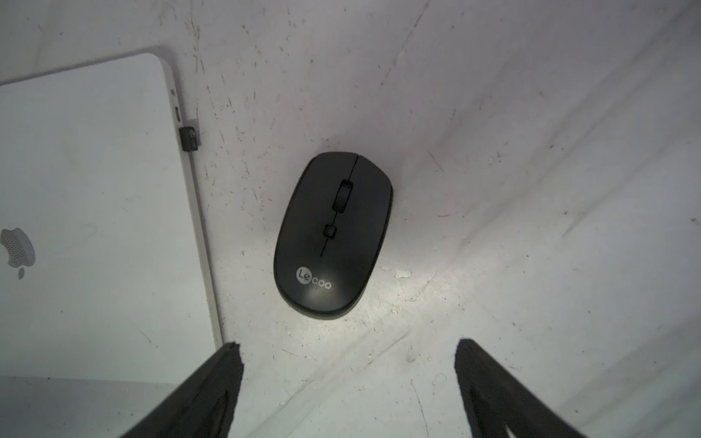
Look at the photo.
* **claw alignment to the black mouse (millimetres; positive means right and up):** -6, +26
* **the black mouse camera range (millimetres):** 136
